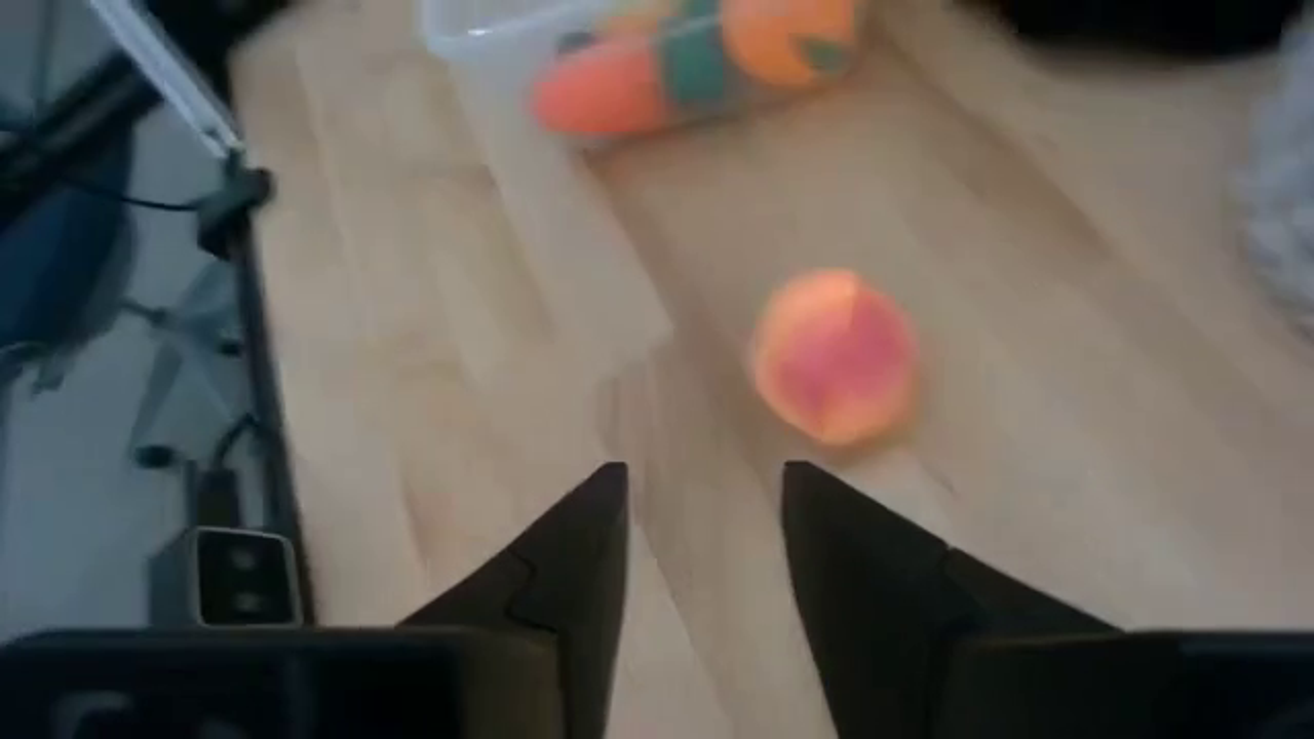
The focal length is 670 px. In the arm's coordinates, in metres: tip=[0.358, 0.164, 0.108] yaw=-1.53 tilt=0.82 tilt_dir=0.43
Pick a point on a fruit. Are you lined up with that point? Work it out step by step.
Fruit: pixel (832, 358)
Where the gripper would land if it went straight down: (829, 565)
Offset right in the picture ≈ 0.012 m
Offset up in the picture ≈ 0.053 m
Picture right, in the arm's axes = (cos(yaw), sin(yaw)) = (cos(-1.53), sin(-1.53)) = (0.041, -0.999)
Picture up, in the arm's axes = (-sin(yaw), cos(yaw)) = (0.999, 0.041)
Move = offset right · picture right + offset up · picture up = 0.012 · (0.041, -0.999) + 0.053 · (0.999, 0.041) = (0.053, -0.010) m
Goal = tip + move = (0.358, 0.164) + (0.053, -0.010) = (0.411, 0.154) m
Distance to move = √(0.053² + (-0.010)²) = 0.054 m
Lined up (within 0.02 m)? 0.054 ≥ 0.02, so no
